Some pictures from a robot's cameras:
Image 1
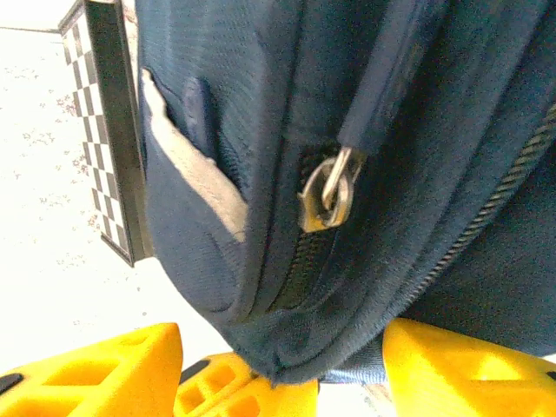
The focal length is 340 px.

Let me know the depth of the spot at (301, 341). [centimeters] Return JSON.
{"result_cm": 9.2}
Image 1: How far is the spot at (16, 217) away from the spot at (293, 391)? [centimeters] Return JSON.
{"result_cm": 63.9}
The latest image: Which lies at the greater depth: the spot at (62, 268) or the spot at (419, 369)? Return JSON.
{"result": "spot at (62, 268)"}
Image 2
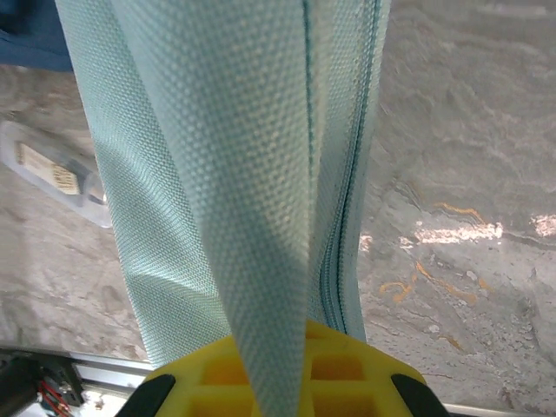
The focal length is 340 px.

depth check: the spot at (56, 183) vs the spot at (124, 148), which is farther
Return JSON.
{"result": "spot at (56, 183)"}
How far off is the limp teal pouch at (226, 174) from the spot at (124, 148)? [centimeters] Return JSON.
{"result_cm": 5.1}
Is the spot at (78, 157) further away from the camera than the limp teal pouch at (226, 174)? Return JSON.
{"result": true}
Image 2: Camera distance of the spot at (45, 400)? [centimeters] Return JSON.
{"result_cm": 46.0}
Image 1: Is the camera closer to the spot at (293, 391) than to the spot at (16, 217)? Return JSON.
{"result": true}
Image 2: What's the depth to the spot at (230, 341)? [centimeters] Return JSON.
{"result_cm": 7.8}
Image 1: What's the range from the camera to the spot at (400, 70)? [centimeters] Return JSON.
{"result_cm": 5.2}
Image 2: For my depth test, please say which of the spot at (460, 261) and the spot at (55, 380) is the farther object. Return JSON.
{"result": "spot at (55, 380)"}
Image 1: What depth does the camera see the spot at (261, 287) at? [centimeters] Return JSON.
{"result_cm": 8.2}
